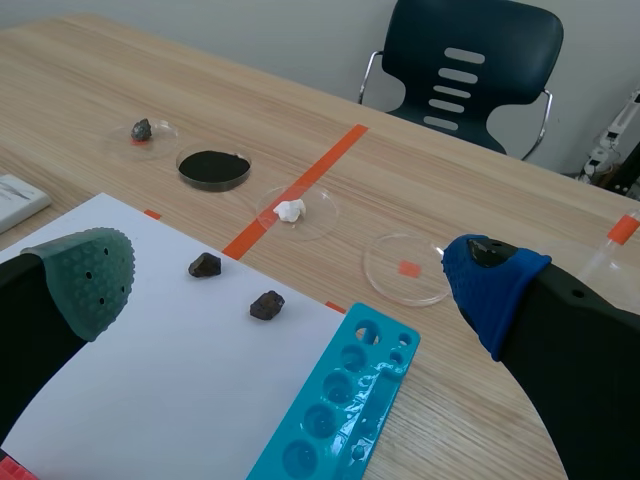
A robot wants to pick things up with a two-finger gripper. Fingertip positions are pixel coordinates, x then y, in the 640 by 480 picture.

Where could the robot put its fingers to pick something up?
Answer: [[254, 294], [282, 326]]

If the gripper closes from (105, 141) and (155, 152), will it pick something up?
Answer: No

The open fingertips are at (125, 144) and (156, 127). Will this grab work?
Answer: Yes

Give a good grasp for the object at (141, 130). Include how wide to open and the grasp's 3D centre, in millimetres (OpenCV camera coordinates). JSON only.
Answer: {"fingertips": [[120, 130], [167, 142]], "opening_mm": 68, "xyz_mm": [-235, -131, 499]}

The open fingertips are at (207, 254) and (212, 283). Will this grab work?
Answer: Yes

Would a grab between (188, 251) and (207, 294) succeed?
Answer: Yes

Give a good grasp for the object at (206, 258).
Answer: [[180, 272], [228, 266]]

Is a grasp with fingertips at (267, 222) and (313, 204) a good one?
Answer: Yes

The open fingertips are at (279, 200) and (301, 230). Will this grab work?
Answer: Yes

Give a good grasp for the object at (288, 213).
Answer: [[264, 212], [314, 215]]

